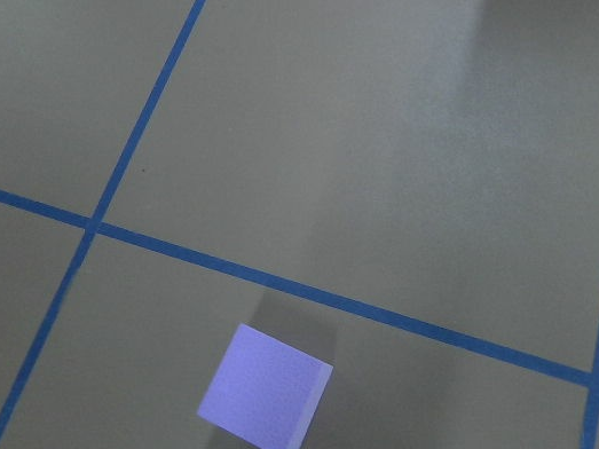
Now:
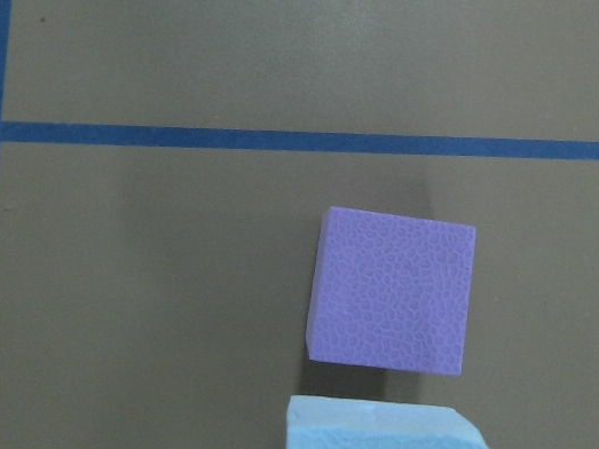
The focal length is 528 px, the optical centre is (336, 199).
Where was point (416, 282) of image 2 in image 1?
[274, 386]
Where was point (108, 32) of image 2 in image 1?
[176, 185]
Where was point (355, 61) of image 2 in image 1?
[315, 236]
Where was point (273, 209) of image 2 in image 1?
[232, 318]
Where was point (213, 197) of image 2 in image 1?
[199, 299]
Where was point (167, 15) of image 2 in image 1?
[212, 182]
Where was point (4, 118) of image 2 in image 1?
[103, 220]
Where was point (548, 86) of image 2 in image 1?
[443, 285]
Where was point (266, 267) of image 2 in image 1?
[214, 355]
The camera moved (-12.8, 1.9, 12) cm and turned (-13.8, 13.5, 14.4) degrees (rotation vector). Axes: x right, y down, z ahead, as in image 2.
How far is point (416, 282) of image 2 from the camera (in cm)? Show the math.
Match in image 1: (274, 386)
Lens distortion: small
Corrected for the turn = (274, 386) rotated by (13.8, -13.5, -14.4) degrees = (184, 282)
Parallax in x = 184 - 416 = -232 px
Pixels from centre = 184 - 336 = -152 px
Depth = (focal length × move right - pixels from centre × move ahead) / parallax = (528 × (-12.8) - (-152) × 12) / (-232) = (-6758.4 - (-1824)) / (-232) = -4934.4 / (-232) = 21.3 cm
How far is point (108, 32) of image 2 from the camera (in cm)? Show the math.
Match in image 1: (176, 185)
Lens distortion: small
Corrected for the turn = (176, 185) rotated by (13.8, -13.5, -14.4) degrees = (5, 110)
Parallax in x = 5 - 108 = -103 px
Pixels from centre = 5 - 336 = -331 px
Depth = (focal length × move right - pixels from centre × move ahead) / parallax = (528 × (-12.8) - (-331) × 12) / (-103) = (-6758.4 - (-3972)) / (-103) = -2786.4 / (-103) = 27.1 cm
